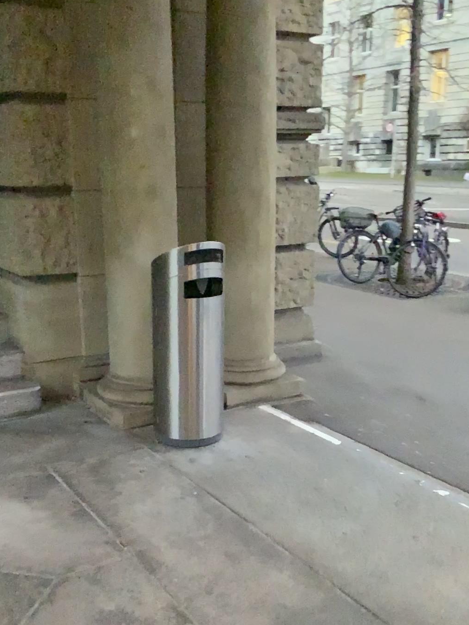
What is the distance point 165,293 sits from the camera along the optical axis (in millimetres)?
3616

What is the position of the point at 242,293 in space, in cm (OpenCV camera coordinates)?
(4, -11, 439)

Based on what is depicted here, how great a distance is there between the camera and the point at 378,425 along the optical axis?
450 centimetres

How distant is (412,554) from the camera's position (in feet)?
8.94

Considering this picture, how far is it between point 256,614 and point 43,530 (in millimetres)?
990

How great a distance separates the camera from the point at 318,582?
99.6 inches

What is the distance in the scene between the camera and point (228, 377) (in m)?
4.51

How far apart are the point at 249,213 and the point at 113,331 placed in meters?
1.05

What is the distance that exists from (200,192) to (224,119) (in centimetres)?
43

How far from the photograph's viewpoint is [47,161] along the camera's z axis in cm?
429

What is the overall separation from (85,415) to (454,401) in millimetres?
2455

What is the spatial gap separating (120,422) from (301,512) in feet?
4.29

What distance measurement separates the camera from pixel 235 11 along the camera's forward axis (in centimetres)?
416

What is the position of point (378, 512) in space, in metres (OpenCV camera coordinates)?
(0.60, 0.83, 3.06)

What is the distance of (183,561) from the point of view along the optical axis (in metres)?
2.66

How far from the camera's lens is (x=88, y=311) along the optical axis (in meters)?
4.32

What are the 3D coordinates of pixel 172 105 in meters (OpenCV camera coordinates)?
(-0.33, -1.10, 3.98)

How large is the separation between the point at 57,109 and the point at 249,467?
2304 millimetres
